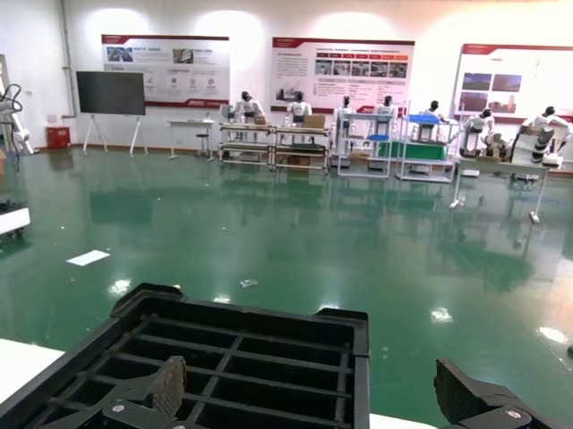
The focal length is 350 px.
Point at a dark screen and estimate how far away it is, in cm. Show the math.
Position in the image: (110, 93)
Opposite edges: (78, 92), (144, 94)
Span in the image = sqrt((144 - 78)^2 + (94 - 92)^2) = 66 px
Actual span: about 150.7 cm
Distance from the camera = focal length * actual span / span in the image = 350 * 150.7 / 66 = 799.2 cm
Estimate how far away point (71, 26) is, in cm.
767.2
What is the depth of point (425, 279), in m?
2.67
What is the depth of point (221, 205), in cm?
447.3
